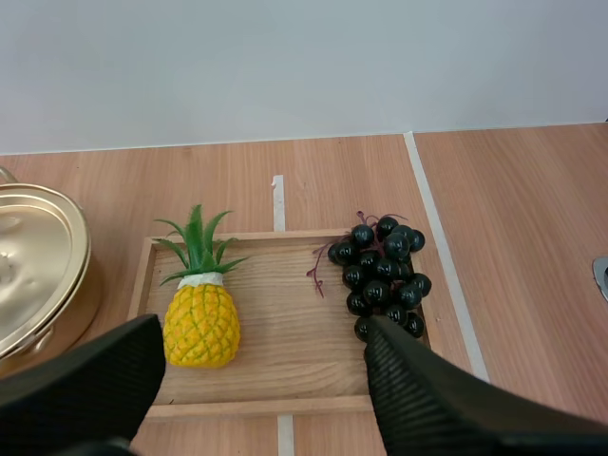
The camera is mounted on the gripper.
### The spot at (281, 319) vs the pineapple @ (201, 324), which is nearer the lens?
That's the pineapple @ (201, 324).

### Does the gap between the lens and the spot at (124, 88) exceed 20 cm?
yes

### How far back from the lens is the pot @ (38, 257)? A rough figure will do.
30 cm from the camera.

